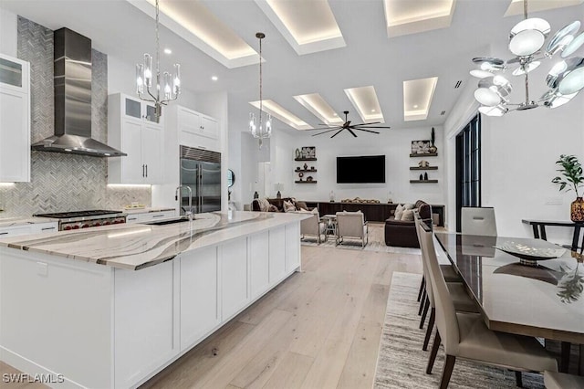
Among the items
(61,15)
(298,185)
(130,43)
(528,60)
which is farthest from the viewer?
(298,185)

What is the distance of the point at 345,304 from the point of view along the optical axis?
3201mm

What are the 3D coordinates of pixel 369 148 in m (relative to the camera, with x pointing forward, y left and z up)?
(10.50, -2.78, 1.66)

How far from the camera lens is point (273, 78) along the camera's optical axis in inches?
203

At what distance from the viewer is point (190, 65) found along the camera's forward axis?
4.61 meters

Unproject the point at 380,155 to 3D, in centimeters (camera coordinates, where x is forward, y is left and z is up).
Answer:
(1022, -312, 136)

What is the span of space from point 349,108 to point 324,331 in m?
5.87

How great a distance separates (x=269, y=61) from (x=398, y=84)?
8.51 feet

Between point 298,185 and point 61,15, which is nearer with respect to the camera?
point 61,15

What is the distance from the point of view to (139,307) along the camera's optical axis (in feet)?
5.75

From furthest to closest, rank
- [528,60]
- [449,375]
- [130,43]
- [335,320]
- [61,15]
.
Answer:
1. [130,43]
2. [61,15]
3. [335,320]
4. [528,60]
5. [449,375]

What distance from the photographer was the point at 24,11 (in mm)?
3295

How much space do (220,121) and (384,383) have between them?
17.5 feet

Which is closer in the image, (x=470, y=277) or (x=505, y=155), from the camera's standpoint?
(x=470, y=277)

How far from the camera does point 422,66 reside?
4.64m

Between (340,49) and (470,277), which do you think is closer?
(470,277)

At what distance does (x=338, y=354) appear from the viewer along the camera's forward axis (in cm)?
224

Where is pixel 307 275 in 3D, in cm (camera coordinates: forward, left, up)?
(425, -23, -118)

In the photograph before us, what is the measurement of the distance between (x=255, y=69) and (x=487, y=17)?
3.19 m

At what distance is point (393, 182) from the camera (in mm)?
10117

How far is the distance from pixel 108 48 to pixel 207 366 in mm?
4382

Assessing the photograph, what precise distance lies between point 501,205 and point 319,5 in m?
3.56

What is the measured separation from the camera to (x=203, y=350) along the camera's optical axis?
2.30 metres
